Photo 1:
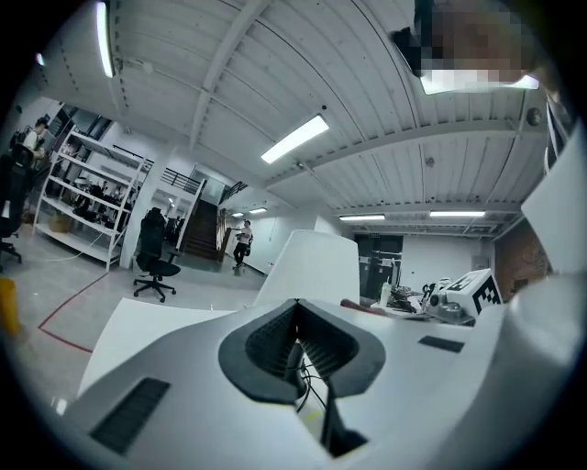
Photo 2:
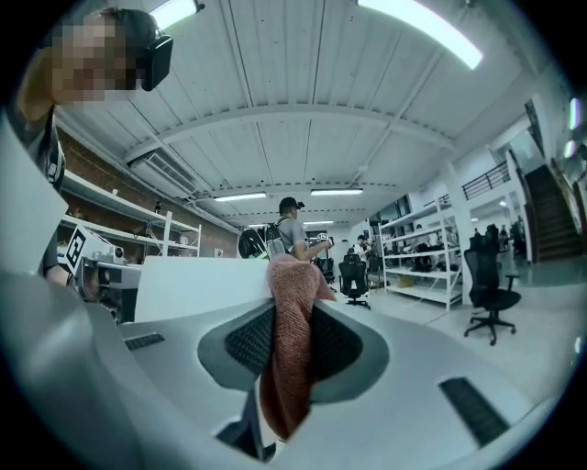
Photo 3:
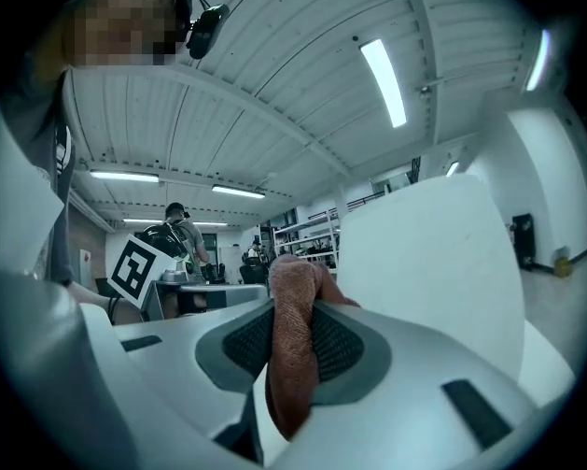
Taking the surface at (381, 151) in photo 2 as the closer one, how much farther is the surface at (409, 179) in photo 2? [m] How much farther the surface at (409, 179) in photo 2 is than the surface at (381, 151) in photo 2 from the camera: 0.71 m.
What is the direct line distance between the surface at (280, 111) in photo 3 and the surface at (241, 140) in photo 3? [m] The 3D distance between the surface at (280, 111) in photo 3 and the surface at (241, 140) in photo 3 comes to 0.76 m.
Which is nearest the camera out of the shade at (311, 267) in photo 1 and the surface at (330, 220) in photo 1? When the shade at (311, 267) in photo 1 and the surface at (330, 220) in photo 1 are compared by distance to the camera, the closer is the shade at (311, 267) in photo 1.
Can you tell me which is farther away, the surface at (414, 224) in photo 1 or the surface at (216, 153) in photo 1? Between the surface at (414, 224) in photo 1 and the surface at (216, 153) in photo 1, the greater distance from the camera belongs to the surface at (414, 224) in photo 1.
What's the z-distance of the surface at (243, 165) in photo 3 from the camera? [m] The scene depth at the surface at (243, 165) in photo 3 is 2.46 m.
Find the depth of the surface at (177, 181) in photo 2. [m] The range from the camera to the surface at (177, 181) in photo 2 is 2.27 m.
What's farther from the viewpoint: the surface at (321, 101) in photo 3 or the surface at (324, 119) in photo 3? As for the surface at (321, 101) in photo 3 and the surface at (324, 119) in photo 3, the farther away is the surface at (324, 119) in photo 3.
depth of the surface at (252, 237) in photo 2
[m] Seen from the camera, the surface at (252, 237) in photo 2 lies at a depth of 1.12 m.
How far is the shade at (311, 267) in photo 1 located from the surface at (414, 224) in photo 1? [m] Measured in 3D, the distance from the shade at (311, 267) in photo 1 to the surface at (414, 224) in photo 1 is 4.21 m.
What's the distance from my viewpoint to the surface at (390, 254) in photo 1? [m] The surface at (390, 254) in photo 1 lies at roughly 3.77 m from the camera.
